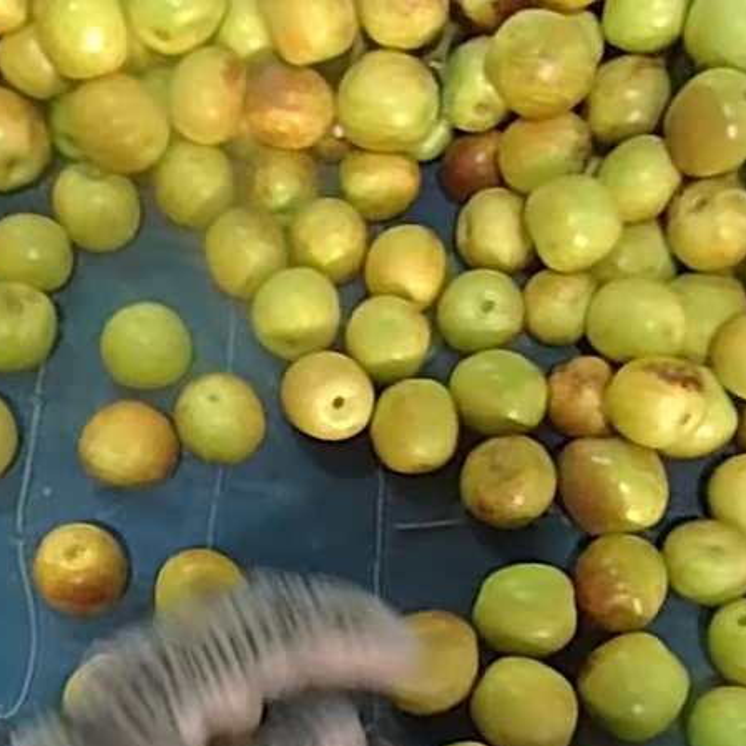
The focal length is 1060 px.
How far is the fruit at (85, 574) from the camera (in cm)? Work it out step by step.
Opposite edges: (31, 568), (128, 568)
True size ≈ 3.8 cm
Size in the image = 128 − 31 = 97 px
Depth = focal length × true size / size in the image = 1060 × 3.8 / 97 = 41.5 cm
